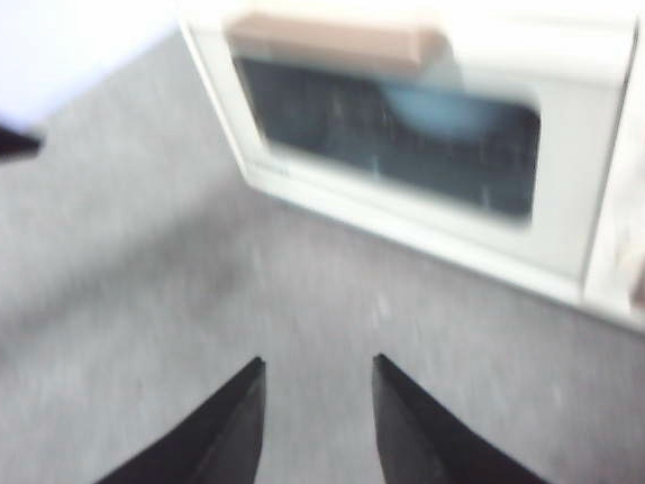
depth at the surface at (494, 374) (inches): 12.8
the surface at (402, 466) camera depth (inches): 3.6
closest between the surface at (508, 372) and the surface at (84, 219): surface at (508, 372)
